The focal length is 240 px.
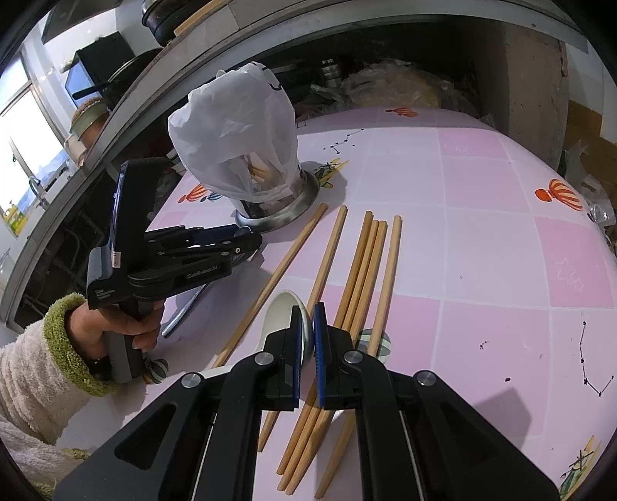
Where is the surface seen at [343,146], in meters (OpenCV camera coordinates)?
(0.057, -0.163, 0.328)

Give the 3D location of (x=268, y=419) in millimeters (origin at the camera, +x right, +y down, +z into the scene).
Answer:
(-27, 120, 141)

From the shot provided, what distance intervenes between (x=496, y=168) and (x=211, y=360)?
1.217ft

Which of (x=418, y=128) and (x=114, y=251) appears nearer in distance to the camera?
(x=114, y=251)

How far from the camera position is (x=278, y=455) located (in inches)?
4.79

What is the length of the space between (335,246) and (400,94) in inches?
13.44

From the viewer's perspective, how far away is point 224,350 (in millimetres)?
190

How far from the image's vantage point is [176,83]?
0.342 metres

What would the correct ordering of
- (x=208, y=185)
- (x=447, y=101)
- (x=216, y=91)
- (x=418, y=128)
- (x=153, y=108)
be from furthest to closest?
(x=153, y=108) → (x=447, y=101) → (x=418, y=128) → (x=208, y=185) → (x=216, y=91)

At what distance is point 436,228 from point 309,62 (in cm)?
75.2

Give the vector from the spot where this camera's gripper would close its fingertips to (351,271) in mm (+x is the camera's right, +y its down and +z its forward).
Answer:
(37, -23, 63)

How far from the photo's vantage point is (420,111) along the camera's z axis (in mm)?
323

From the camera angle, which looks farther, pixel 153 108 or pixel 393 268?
pixel 153 108

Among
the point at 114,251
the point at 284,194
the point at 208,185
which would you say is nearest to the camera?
the point at 114,251

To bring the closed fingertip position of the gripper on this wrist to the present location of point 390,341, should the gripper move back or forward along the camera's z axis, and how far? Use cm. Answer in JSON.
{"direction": "forward", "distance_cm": 2.1}

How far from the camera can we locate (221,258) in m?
0.175

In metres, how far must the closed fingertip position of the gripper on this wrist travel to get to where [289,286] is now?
0.084

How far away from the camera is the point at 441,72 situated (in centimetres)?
39.5

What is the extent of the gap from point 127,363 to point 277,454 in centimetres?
16.4

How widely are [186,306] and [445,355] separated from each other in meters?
0.257

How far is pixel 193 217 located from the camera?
0.368 metres

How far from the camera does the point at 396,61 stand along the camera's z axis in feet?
1.097

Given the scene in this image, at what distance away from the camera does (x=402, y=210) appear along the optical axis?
0.710 ft

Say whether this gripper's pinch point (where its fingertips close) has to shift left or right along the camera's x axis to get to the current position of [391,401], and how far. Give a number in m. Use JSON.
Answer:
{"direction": "right", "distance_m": 0.024}

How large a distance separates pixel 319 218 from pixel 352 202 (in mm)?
40

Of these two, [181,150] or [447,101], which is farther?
[447,101]

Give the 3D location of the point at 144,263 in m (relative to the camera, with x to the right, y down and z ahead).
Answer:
(-0.117, 0.007, 0.144)
